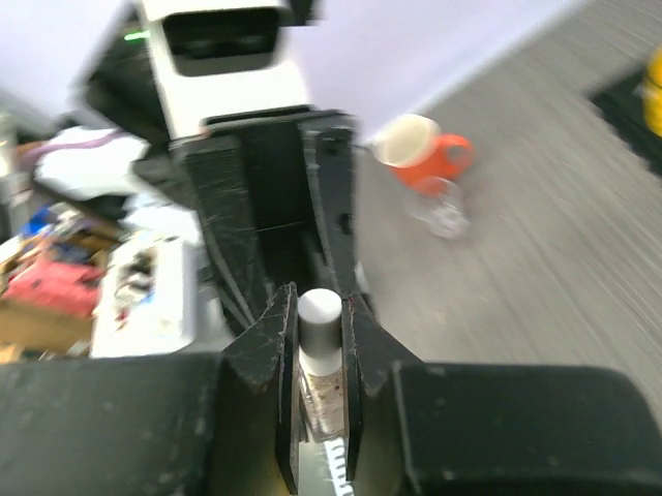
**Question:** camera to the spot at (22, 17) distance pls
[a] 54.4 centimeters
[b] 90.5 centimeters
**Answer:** [a]

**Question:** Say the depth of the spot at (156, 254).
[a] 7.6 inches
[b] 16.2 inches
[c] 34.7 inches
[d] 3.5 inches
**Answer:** [c]

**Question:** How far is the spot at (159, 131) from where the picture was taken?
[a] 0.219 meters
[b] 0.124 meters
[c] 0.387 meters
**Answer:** [a]

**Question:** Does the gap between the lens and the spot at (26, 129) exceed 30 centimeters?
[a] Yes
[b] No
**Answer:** [a]

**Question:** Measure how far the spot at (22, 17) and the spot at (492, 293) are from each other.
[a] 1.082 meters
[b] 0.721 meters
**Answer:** [b]

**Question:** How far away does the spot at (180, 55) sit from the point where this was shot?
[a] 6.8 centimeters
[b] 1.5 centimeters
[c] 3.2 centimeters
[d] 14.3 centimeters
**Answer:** [d]

